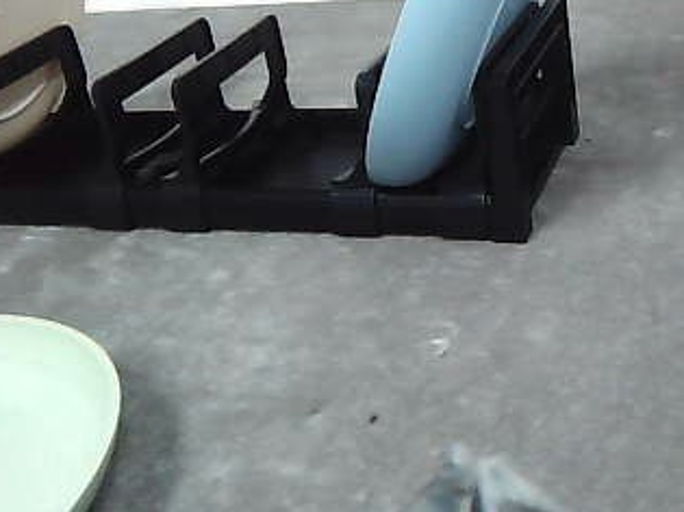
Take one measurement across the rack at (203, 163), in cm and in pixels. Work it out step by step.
Real span ≈ 10.6 cm
Edge pixels: (181, 32), (194, 231)
Span in pixels = √((194 − 181)² + (231 − 32)²) = 199 px
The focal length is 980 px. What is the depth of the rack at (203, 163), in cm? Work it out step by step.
Depth = focal length × real span ÷ span in pixels = 980 × 10.6 ÷ 199 = 52.2 cm
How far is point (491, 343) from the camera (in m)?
0.375
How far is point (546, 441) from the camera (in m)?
0.324
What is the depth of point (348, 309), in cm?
41.2
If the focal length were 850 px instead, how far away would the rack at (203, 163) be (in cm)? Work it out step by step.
Depth = focal length × real span ÷ span in pixels = 850 × 10.6 ÷ 199 = 45.3 cm
